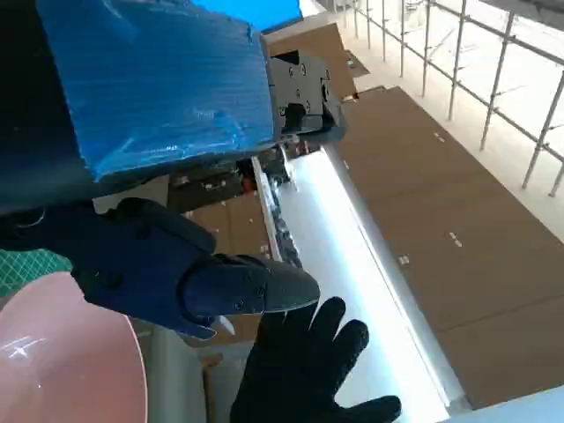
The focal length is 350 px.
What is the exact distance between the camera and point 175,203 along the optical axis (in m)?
3.044

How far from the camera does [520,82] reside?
2892mm

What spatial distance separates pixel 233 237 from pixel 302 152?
5.479 ft

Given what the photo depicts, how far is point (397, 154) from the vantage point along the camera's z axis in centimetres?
273.7

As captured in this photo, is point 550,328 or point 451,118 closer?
point 550,328

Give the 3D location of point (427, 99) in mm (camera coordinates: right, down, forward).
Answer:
(1602, -1250, 3747)

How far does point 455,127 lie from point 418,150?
3.009ft

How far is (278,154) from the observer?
3.746m

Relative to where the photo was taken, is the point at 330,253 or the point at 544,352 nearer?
the point at 544,352

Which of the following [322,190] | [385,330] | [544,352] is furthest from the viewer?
[322,190]

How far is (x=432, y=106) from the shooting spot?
3.636 m

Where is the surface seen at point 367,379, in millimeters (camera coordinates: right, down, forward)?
(496, 954, 1979)

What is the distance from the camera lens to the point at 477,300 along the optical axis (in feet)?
5.850

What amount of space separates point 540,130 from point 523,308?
1777 millimetres

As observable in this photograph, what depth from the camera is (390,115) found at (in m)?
3.131

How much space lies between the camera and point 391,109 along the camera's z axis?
10.490 ft

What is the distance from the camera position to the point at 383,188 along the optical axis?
2.525 meters

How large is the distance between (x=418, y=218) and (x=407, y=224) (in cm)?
8.0

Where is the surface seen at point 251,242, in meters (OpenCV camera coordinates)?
(-0.206, 0.204, 2.440)

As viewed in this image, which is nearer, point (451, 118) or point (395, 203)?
point (395, 203)

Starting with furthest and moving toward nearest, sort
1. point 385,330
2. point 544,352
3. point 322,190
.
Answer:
point 322,190 > point 385,330 > point 544,352

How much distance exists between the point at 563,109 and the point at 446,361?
215.7cm

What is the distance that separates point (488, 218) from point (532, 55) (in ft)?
5.377
